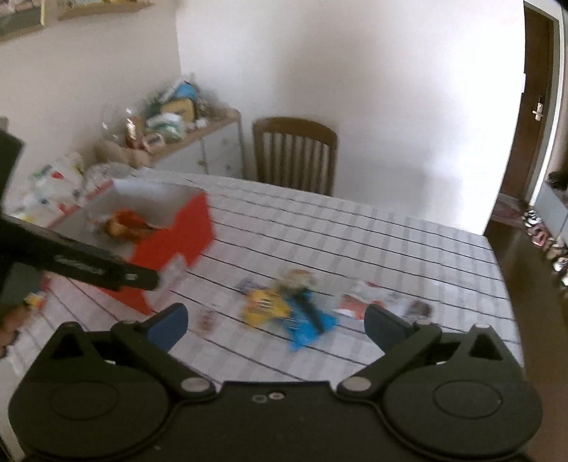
How far apart are the chair at 296,154 and the red box at 180,231 in real space, point to point? Tell me briefly.
Close to 896 millimeters.
Estimate how far from the lens the spot at pixel 462,90 is. Tell me briefly.
About 780 millimeters.
Say the depth of the spot at pixel 131,334. Tell me briefly.
About 73 millimeters from the camera.
What depth does the camera see the red box at 180,231 at? Tell me briefly.
About 391 millimeters from the camera.
Between the spot at pixel 375,246 and the spot at pixel 131,334, how far is it? Tell me briefly.
approx 446 millimeters
Seen from the camera, which is farther off, the spot at pixel 368,349 or the chair at 296,154? Tell me briefly.
The chair at 296,154, I'd say.
Estimate how far from the lens the spot at pixel 121,112 is. Tell me briefly.
Maybe 823 millimeters.
Estimate depth: the spot at pixel 375,246. Tell me briefly.
About 466 millimeters.
